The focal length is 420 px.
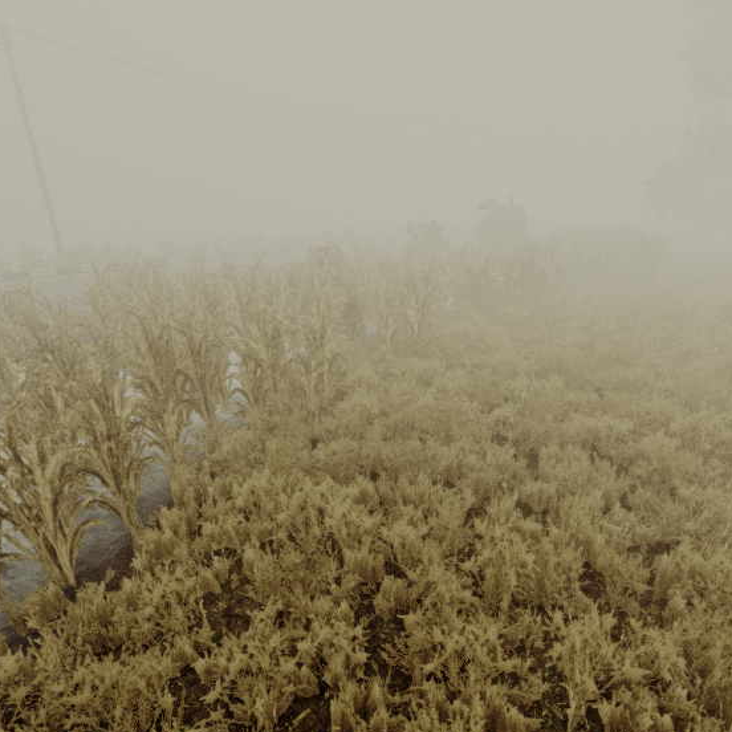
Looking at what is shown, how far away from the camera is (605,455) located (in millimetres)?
5658

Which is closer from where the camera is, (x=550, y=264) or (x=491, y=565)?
(x=491, y=565)

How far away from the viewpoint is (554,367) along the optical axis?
7.33 meters

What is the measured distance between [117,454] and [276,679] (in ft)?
9.44

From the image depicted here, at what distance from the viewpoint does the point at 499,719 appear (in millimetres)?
2683

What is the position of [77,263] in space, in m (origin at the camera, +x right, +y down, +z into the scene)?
(-14.83, -5.32, 22.13)

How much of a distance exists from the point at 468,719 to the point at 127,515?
3.91 meters

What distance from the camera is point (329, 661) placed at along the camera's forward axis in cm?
306

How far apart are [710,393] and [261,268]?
12.0 metres

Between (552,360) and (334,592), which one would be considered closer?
(334,592)

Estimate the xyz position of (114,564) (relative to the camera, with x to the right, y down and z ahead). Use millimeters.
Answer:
(-2473, 1952, 4285)

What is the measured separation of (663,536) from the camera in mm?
4161

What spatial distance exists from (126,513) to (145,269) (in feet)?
34.5

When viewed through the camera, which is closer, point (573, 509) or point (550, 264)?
point (573, 509)

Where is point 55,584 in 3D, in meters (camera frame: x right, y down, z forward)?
(-2.76, 1.94, 3.89)

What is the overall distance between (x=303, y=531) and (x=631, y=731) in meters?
2.84

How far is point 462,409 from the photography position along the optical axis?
5.71 m

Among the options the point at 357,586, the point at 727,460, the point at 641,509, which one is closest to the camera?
the point at 357,586

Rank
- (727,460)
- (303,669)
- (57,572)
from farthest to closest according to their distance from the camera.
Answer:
(727,460)
(57,572)
(303,669)

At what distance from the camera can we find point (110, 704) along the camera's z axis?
106 inches

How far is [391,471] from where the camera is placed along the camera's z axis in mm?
5109

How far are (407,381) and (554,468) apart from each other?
128 inches
